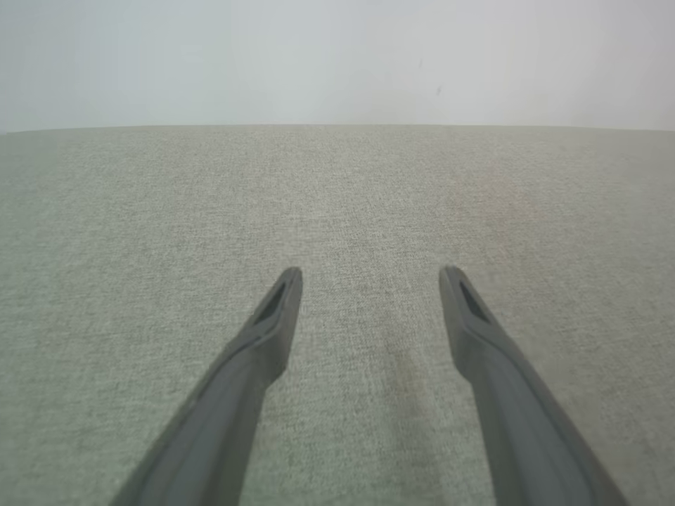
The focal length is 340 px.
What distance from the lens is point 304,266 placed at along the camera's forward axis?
17.4 cm

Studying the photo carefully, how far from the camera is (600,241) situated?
19.6 centimetres

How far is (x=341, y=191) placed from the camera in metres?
0.229

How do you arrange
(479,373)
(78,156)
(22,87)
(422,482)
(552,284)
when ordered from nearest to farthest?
(479,373) → (422,482) → (552,284) → (78,156) → (22,87)

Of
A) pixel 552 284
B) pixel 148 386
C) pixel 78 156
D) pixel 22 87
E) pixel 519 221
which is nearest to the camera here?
pixel 148 386

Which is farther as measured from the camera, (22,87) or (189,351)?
(22,87)

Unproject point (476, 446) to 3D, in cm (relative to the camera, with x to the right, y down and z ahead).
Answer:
(5.0, 7.0, 11.4)

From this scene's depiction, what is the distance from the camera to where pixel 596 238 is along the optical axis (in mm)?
198

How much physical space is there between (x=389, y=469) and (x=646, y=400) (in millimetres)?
114

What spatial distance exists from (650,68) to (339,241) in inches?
27.72

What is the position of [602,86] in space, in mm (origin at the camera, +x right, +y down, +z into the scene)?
(449, -285, 535)

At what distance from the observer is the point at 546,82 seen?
52.2cm

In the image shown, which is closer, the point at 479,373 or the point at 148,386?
the point at 479,373

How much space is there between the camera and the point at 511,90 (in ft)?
1.718

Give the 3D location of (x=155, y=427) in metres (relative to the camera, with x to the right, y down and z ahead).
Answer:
(-0.063, 0.061, 0.118)

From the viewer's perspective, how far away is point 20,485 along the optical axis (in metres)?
0.105

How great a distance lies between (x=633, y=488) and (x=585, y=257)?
12.2 centimetres

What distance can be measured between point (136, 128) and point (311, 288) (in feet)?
0.864

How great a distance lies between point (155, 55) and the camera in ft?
1.439

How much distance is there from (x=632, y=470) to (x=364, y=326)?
0.115 m

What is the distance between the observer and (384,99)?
0.508m

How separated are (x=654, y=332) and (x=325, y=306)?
162 mm

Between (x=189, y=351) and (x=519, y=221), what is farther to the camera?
(x=519, y=221)
